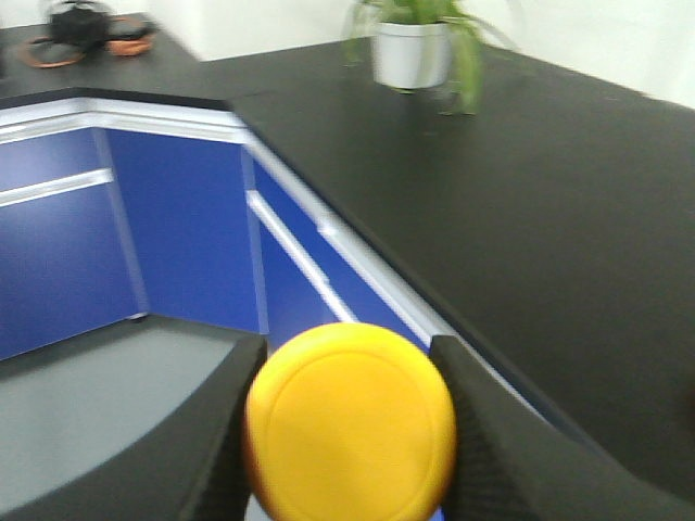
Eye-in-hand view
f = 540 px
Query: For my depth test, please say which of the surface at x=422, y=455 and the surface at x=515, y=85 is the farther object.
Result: The surface at x=515, y=85.
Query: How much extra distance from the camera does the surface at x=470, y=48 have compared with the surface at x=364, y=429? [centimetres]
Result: 90.8 cm.
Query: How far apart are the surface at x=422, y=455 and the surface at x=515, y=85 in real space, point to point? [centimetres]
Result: 118.7 cm.
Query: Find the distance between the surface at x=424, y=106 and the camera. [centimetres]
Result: 106.7 cm.
